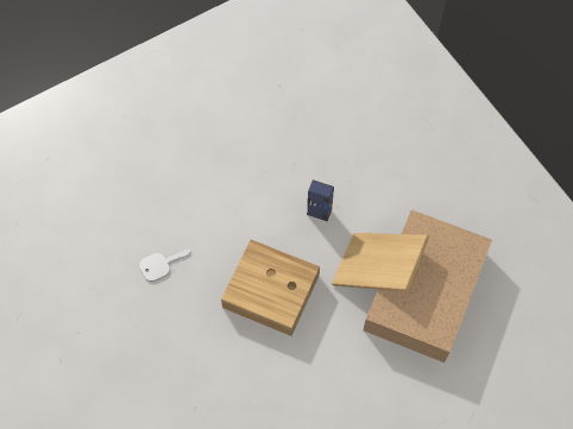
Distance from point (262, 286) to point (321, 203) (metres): 0.10
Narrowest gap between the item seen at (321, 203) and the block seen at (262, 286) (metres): 0.06
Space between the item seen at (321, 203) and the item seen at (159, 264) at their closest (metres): 0.13
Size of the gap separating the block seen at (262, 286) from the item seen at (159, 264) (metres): 0.06
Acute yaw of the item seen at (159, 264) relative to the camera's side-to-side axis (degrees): 27
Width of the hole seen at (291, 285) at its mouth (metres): 0.01
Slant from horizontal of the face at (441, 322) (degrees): 0
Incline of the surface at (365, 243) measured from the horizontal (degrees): 37
